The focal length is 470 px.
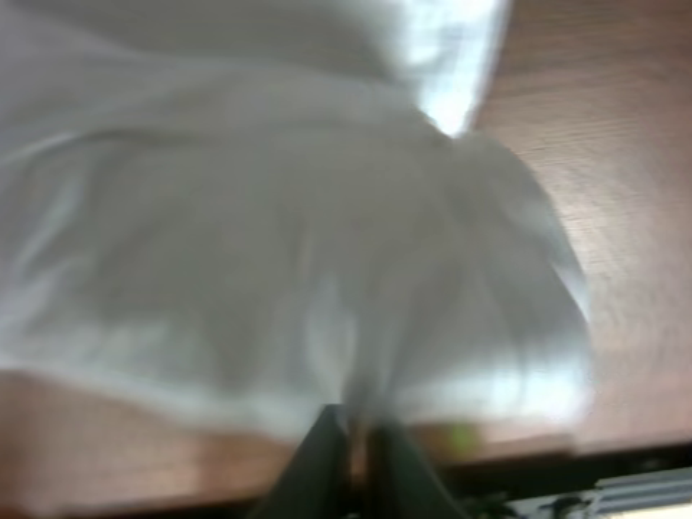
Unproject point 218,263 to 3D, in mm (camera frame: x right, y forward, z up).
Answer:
(-71, 264, -2)

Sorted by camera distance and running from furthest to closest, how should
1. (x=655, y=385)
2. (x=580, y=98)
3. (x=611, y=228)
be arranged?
(x=655, y=385), (x=611, y=228), (x=580, y=98)

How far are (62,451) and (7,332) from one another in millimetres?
124

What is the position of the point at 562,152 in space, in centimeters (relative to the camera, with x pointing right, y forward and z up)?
(11.5, 24.4, 5.7)

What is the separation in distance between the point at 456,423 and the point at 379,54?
0.275 m

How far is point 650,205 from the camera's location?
26.4cm

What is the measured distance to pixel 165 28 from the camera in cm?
20.1

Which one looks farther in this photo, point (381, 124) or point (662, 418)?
point (662, 418)

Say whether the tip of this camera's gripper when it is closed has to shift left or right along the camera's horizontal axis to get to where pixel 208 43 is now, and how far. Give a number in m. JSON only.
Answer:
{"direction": "left", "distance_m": 0.062}

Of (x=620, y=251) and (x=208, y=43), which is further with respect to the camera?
(x=620, y=251)

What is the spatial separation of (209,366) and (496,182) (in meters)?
0.205

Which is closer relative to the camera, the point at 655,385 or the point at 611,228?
the point at 611,228

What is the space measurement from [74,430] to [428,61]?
343 mm

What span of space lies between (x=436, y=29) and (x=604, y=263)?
177 millimetres

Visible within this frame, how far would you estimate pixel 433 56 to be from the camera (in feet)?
0.700

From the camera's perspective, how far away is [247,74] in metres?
0.212

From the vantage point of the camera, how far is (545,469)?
0.401m

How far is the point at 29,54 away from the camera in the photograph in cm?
20.4

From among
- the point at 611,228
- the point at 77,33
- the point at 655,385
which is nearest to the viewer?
the point at 77,33

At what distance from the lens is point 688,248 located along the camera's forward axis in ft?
0.923

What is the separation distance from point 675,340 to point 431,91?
0.849ft

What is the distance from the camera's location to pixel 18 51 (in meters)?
0.203

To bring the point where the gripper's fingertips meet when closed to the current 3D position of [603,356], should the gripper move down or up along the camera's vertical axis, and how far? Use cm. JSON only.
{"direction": "down", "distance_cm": 3.5}

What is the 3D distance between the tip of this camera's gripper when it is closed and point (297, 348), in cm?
19.7

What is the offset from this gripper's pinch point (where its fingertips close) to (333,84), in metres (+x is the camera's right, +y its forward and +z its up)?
(-0.007, 0.121, 0.115)

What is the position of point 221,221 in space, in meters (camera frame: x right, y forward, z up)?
(-0.066, 0.251, 0.020)

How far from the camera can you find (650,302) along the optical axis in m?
0.303
